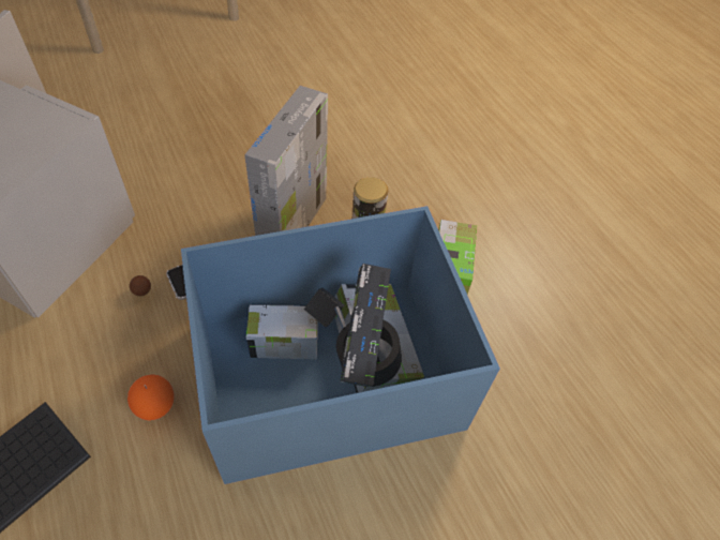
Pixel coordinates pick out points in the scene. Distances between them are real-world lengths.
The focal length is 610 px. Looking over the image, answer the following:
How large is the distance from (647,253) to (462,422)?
565mm

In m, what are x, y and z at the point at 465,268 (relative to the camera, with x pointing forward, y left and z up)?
(1.116, -0.190, 0.003)

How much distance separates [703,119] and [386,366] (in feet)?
3.600

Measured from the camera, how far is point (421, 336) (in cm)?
110.2

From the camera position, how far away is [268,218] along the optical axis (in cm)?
107.8

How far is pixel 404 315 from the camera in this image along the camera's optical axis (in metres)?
1.127

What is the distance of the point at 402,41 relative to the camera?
1643mm

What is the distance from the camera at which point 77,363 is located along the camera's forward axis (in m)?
1.032

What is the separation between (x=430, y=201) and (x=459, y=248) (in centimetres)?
19.3

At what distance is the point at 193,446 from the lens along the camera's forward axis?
37.81 inches

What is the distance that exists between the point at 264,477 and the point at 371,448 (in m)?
0.174

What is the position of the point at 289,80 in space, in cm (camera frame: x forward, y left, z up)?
(152.3, 17.8, 47.8)

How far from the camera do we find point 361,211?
1159mm

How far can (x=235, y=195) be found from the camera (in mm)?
1285

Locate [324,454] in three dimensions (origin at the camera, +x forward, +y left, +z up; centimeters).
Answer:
(93.2, 5.6, -28.5)

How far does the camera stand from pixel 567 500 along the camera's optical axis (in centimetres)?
95.1
